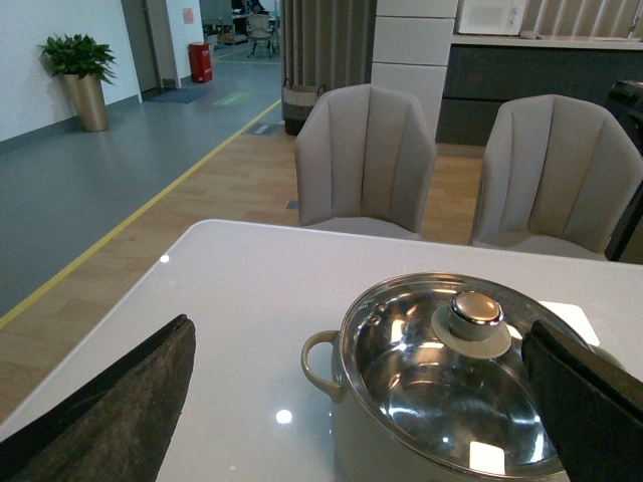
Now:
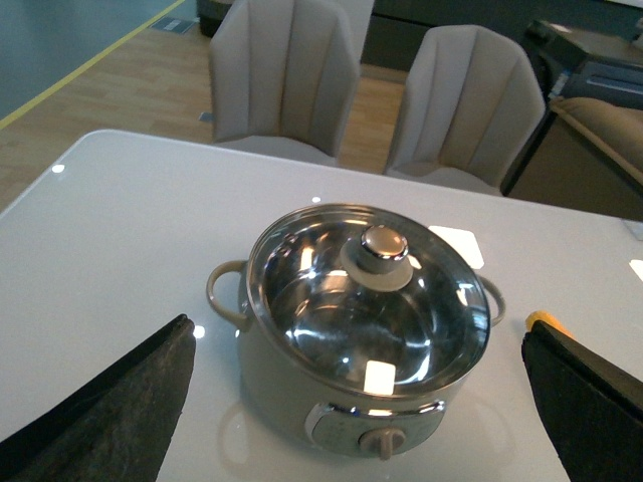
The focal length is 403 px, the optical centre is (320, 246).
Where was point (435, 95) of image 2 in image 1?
[516, 165]
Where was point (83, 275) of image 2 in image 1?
hidden
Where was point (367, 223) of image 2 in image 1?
[457, 291]
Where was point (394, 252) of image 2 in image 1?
[488, 317]
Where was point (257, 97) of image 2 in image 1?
[339, 182]
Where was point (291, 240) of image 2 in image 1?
[381, 309]
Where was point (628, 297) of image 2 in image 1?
out of view
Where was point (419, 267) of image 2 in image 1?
[518, 337]
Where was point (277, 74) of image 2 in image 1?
[357, 160]
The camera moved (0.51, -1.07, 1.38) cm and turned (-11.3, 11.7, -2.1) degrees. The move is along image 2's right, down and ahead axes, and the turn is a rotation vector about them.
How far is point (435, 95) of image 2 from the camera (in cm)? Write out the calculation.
Same point in image 1: (516, 165)
Lens distortion: small
Corrected for the turn = (516, 165) rotated by (11.3, -11.7, 2.1) degrees = (434, 93)
Shift in y = 93 - 95 = -2 px, too small to triangulate
Depth by eye: about 134.6 cm
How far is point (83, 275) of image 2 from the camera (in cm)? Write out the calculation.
Same point in image 1: hidden, so can't triangulate
Depth by eye: about 51.9 cm
